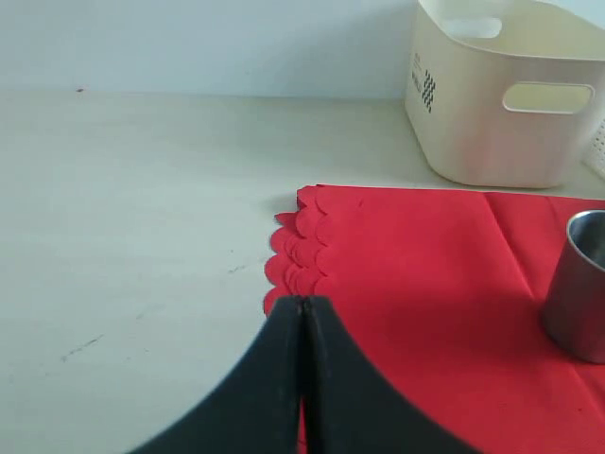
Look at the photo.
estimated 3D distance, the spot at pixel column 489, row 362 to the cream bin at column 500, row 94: 245 mm
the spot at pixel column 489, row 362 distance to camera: 303 mm
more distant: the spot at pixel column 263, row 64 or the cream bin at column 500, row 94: The spot at pixel column 263, row 64
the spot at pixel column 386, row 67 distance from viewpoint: 634 mm
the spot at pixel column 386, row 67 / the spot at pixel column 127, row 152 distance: 353 mm
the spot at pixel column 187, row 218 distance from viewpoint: 425 mm
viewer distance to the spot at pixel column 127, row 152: 521 mm
